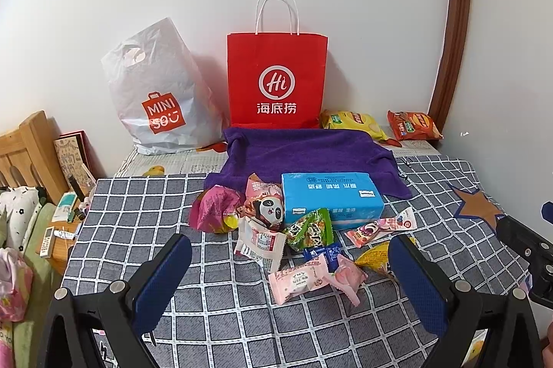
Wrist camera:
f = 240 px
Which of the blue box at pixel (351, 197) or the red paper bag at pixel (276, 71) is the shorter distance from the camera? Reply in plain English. That's the blue box.
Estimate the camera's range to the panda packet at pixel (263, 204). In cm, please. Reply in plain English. Roughly 31.9 centimeters from the viewpoint.
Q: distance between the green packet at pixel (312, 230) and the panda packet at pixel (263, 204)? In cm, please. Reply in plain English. Close to 7.6 centimeters.
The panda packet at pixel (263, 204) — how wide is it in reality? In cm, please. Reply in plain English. Something like 6.2 centimeters.
